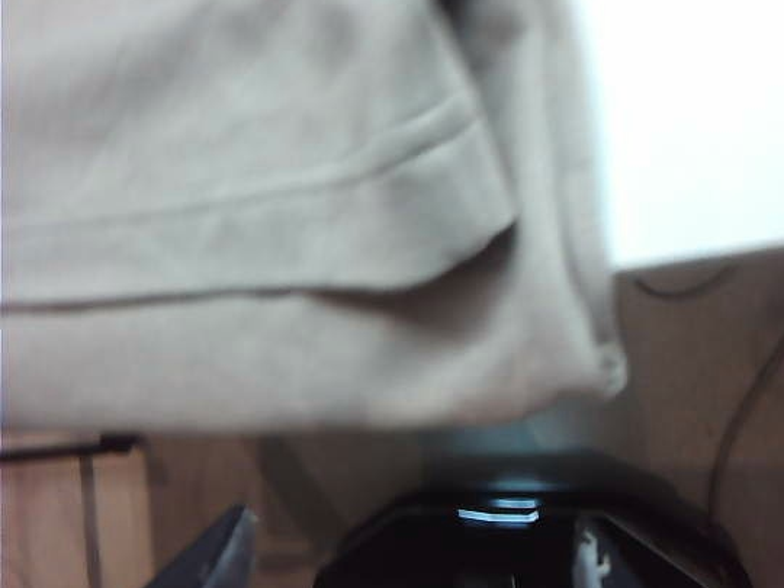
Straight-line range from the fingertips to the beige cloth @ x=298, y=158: 0.08 m.
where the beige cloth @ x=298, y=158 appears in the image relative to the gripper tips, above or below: Above.
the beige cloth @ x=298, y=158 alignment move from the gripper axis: 0.03 m left, 0.03 m up.
